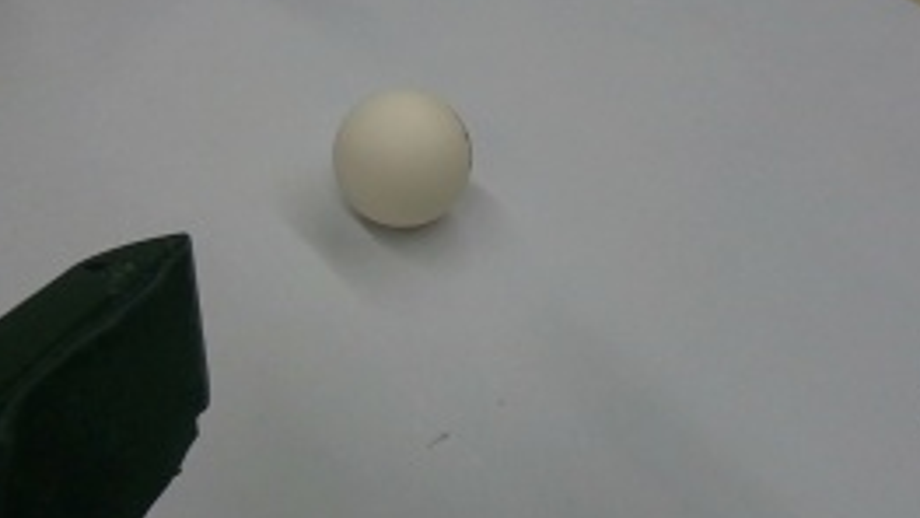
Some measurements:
Hey, how wide's the ball?
3.8 centimetres
